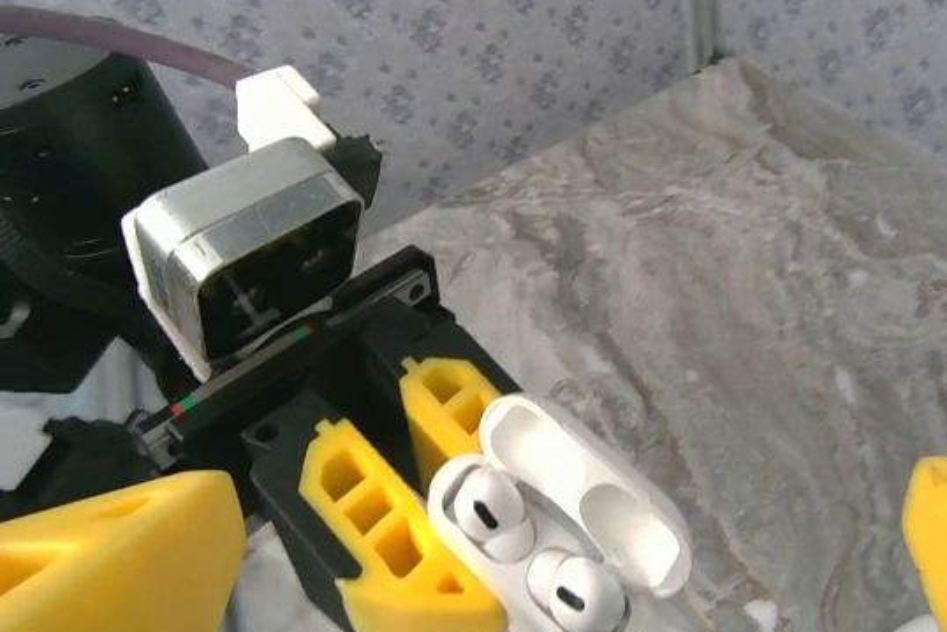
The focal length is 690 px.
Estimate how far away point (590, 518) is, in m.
0.160
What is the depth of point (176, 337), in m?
0.173
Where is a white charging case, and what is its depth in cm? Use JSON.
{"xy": [534, 439], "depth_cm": 16.6}
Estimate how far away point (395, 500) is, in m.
0.168
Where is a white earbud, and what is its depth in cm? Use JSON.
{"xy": [490, 513], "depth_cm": 15.6}
